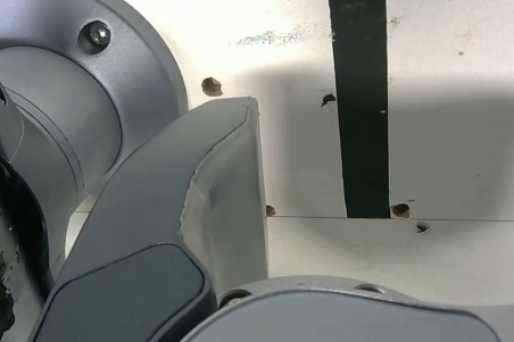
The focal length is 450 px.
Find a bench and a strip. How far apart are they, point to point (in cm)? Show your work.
Bench: at (482, 7), depth: about 15.2 cm
Strip: at (358, 40), depth: about 16.7 cm
Gap across the image: about 4.0 cm
Depth gap = 16.7 - 15.2 = 1.5 cm
Distance = sqrt(gap across the image^2 + depth gap^2) = sqrt(4.0^2 + 1.5^2) = 4.3 cm
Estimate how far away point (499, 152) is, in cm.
18.0
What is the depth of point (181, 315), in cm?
6.3
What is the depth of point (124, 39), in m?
0.172
